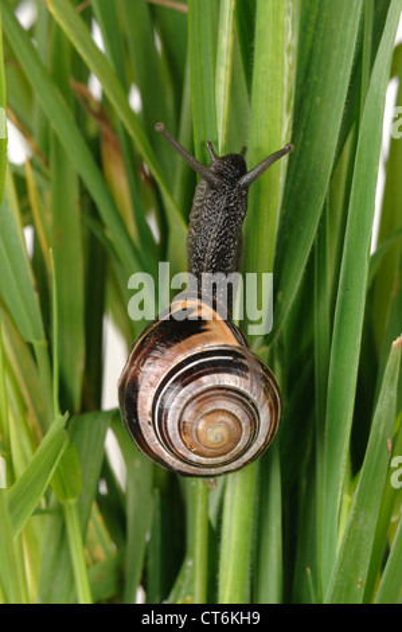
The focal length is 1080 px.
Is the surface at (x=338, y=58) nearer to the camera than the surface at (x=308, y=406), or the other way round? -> The surface at (x=338, y=58).
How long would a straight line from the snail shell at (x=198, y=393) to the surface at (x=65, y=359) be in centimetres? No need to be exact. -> 3cm.
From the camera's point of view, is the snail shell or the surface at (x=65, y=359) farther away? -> The surface at (x=65, y=359).
